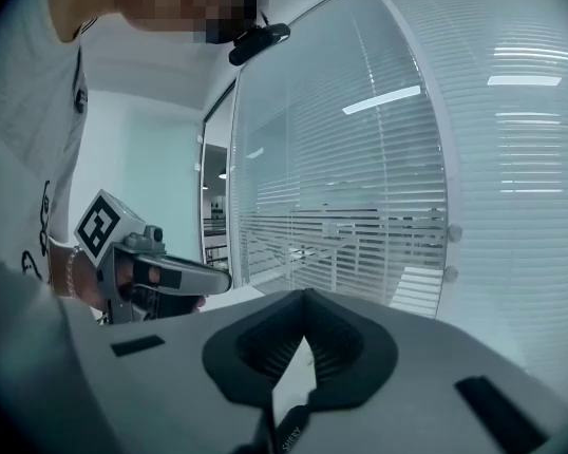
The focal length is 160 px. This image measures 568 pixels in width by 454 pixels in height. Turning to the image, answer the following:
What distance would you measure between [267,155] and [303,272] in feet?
1.903

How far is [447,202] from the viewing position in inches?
10.54

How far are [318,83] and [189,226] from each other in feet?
6.107

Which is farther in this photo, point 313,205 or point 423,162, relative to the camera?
point 313,205

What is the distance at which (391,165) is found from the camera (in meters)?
0.363

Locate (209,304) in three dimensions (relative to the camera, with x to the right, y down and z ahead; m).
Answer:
(-0.338, 0.352, 0.667)

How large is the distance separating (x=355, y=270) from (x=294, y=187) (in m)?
0.395

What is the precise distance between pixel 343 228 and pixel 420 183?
0.870 feet

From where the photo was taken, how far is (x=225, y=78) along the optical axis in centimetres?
117.8

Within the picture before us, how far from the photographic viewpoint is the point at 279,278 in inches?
29.75

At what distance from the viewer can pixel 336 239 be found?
0.518m

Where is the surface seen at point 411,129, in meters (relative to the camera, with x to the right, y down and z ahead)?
(0.341, -0.261, 0.305)

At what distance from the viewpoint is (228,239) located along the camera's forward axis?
1071mm

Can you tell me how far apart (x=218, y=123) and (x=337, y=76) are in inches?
67.16

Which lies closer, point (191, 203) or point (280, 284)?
point (280, 284)

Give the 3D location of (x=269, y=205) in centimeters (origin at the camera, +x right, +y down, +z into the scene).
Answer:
(-7.0, -10.4, 76.6)

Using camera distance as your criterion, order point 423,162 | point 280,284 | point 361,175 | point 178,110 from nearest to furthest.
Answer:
1. point 423,162
2. point 361,175
3. point 280,284
4. point 178,110

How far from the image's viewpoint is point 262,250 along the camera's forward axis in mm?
839

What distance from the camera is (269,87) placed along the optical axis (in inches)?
28.35

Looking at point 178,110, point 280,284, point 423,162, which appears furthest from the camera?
point 178,110

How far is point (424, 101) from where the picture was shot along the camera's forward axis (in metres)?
0.257

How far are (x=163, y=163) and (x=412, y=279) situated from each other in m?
2.207

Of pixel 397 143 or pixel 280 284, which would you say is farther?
pixel 280 284
